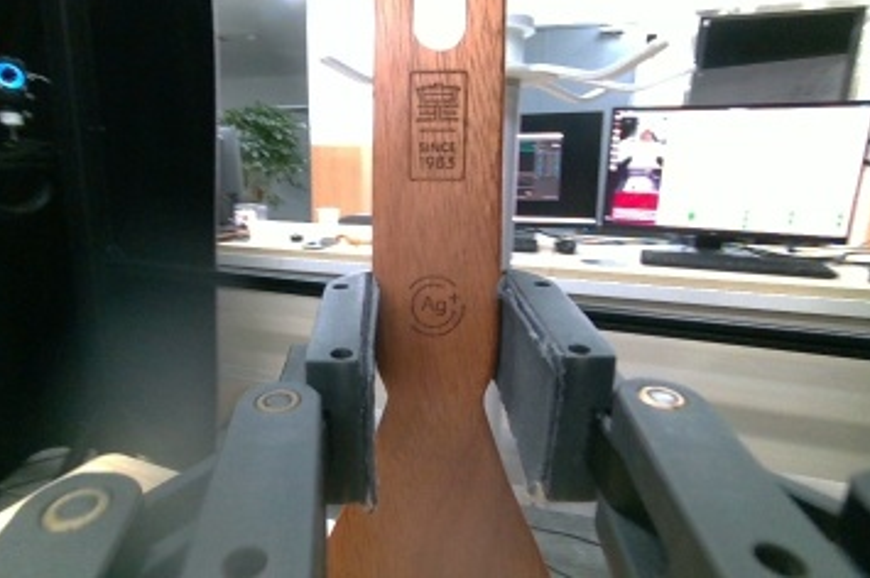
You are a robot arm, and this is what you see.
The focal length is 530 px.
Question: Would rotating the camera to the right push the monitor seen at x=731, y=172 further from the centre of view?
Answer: no

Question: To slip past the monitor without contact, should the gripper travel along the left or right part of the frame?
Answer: left

